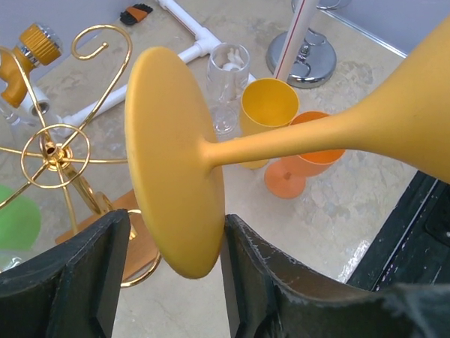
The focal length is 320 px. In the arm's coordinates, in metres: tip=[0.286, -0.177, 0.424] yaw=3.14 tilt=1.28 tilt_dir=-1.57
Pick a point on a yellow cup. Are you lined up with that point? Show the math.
Yellow cup: at (269, 106)
Going straight down, the gripper lands at: (172, 212)
Gap right in the image ≈ 0.131 m
Gap up in the image ≈ 0.249 m
Image right, in the arm's axes = (cos(yaw), sin(yaw)) = (cos(3.14), sin(3.14)) = (-1.000, 0.002)
Image up, in the arm's axes = (-sin(yaw), cos(yaw)) = (-0.002, -1.000)
Move = gap right · image right + gap up · image up = 0.131 · (-1.000, 0.002) + 0.249 · (-0.002, -1.000) = (-0.131, -0.249) m
Goal = tip + move = (0.286, -0.177) + (-0.131, -0.249) = (0.155, -0.426) m
Distance to move = √((-0.131)² + (-0.249)²) = 0.281 m
Lined up (within 0.02 m)? 0.281 ≥ 0.02, so no
